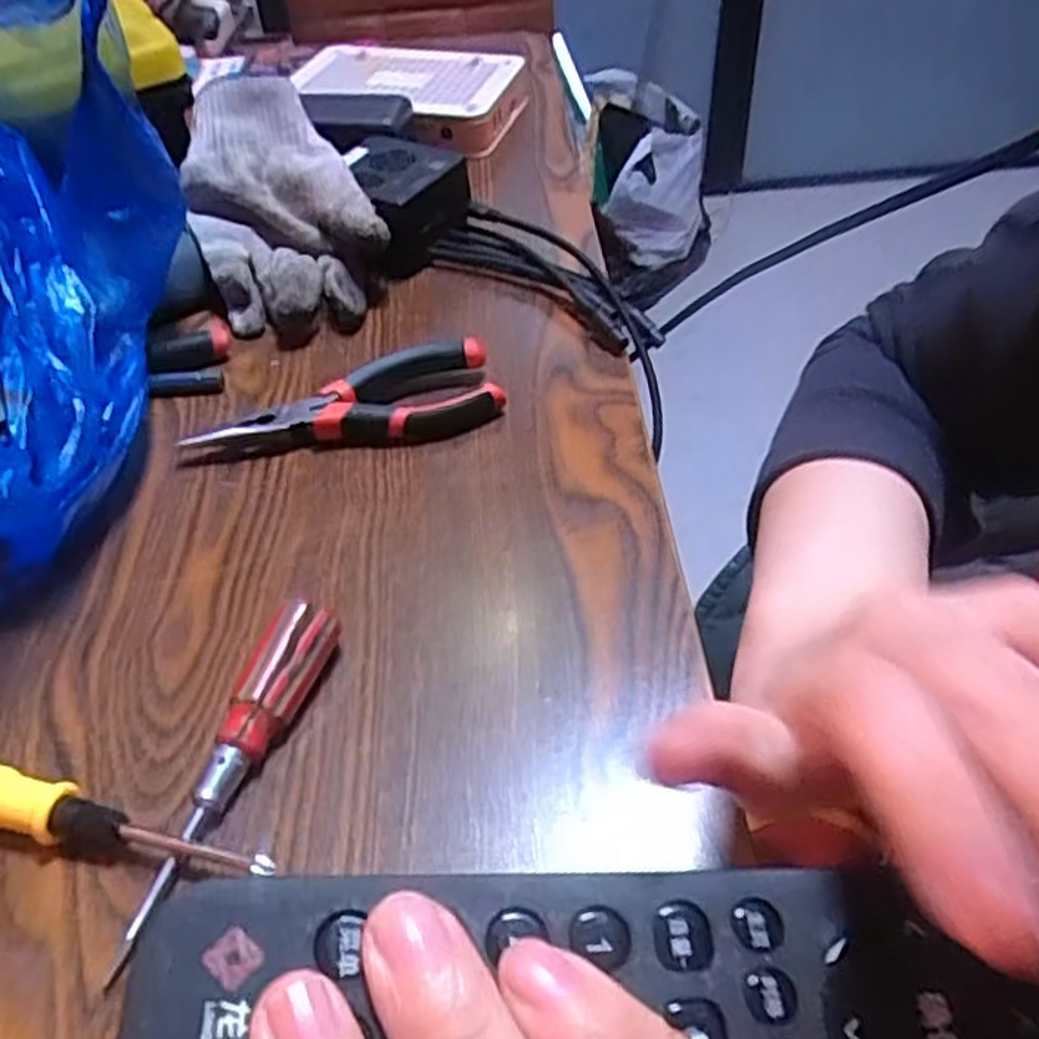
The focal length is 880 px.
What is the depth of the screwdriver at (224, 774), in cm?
31.3
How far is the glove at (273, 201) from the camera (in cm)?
52.5
